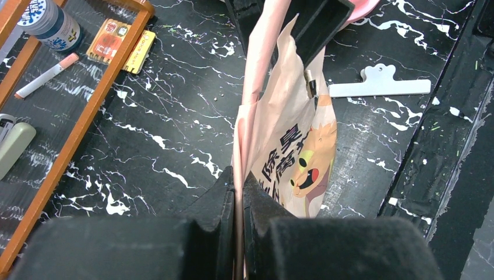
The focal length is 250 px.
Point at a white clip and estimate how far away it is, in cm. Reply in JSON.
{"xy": [378, 81], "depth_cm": 38.1}
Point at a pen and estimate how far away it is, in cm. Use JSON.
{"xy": [46, 76], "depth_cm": 42.4}
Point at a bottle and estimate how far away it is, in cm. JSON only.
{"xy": [52, 23], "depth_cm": 38.7}
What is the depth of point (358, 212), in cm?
36.1
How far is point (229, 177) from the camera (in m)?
0.123
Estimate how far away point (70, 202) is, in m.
0.407
